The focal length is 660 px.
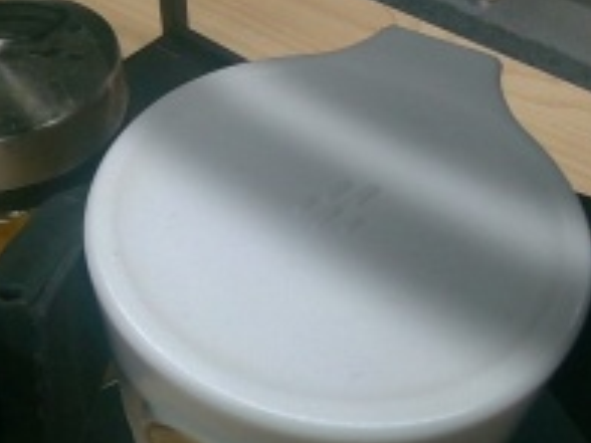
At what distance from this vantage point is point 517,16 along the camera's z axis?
154.8 cm

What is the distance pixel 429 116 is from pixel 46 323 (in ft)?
0.181

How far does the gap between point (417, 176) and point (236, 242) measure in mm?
25

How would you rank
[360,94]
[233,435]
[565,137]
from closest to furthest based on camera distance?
[233,435] → [360,94] → [565,137]

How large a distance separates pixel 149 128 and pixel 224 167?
0.48 inches

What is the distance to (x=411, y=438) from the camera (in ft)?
0.204

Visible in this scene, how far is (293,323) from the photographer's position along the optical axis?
0.067 m

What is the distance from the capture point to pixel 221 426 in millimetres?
64

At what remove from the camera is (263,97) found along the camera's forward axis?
0.089 meters

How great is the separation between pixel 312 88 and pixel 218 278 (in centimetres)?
3.5

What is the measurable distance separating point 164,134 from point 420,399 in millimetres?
44

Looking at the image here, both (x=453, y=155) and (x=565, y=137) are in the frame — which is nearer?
(x=453, y=155)

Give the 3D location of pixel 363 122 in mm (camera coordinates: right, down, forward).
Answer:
(9, -13, 87)

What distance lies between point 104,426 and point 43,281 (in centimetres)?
16.0

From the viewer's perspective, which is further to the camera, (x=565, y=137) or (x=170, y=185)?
(x=565, y=137)

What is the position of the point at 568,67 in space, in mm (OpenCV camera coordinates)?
(586, -333, 1428)

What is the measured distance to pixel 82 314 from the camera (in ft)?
0.256

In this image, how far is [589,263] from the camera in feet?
0.250

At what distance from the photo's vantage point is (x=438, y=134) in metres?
0.087

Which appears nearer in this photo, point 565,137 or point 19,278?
point 19,278

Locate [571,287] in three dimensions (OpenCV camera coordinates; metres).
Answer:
(0.030, 0.007, 0.074)

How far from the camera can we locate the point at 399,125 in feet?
0.288

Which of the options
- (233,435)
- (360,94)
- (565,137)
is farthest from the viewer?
(565,137)
